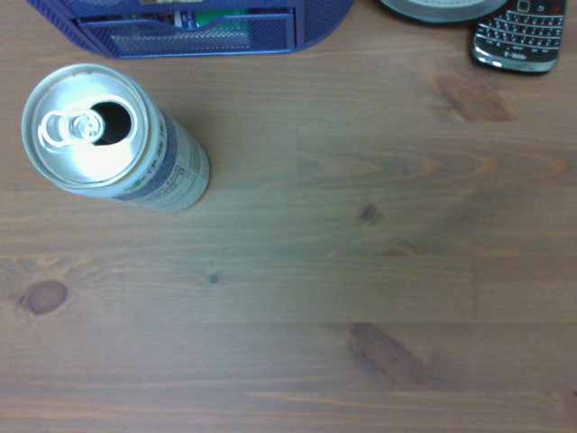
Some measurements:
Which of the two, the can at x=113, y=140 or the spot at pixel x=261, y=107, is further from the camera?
spot at pixel x=261, y=107

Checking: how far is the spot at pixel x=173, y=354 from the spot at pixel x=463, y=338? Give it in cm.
19.1

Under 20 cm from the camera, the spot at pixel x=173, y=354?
Nope.

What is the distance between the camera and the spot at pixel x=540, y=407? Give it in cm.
35.4

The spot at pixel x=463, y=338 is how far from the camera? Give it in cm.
35.9

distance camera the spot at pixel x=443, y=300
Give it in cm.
36.1

